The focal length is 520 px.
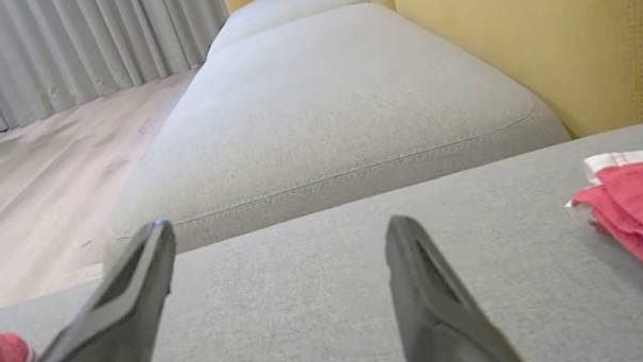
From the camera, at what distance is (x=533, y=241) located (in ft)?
1.008

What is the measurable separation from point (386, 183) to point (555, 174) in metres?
0.217

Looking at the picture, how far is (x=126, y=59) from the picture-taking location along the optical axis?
3.514 m

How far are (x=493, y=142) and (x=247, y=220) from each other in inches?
10.91

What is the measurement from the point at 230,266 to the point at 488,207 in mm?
182

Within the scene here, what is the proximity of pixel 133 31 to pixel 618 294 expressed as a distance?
365.0 centimetres

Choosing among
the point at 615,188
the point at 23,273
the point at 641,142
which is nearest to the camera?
the point at 615,188

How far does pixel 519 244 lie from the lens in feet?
1.011

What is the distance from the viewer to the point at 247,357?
0.889 ft

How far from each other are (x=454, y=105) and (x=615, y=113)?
0.520 ft

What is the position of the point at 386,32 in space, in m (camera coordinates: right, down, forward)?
(0.122, -0.283, 1.021)

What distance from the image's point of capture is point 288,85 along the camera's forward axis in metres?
0.833

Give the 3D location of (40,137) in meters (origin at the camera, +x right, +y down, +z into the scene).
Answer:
(-1.668, -0.260, 2.976)

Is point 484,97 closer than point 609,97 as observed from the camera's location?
No

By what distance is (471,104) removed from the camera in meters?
0.613

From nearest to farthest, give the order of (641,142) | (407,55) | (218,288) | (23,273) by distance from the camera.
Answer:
1. (218,288)
2. (641,142)
3. (407,55)
4. (23,273)

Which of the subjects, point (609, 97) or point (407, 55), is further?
point (407, 55)

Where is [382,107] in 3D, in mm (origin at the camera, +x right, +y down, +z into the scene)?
(73, -88, 646)

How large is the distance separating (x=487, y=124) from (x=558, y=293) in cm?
34.7

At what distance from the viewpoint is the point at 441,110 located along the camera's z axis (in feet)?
2.010

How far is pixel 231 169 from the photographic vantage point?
0.618 m

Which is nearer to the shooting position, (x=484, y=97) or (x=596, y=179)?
(x=596, y=179)

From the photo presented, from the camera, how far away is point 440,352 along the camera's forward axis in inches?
3.09
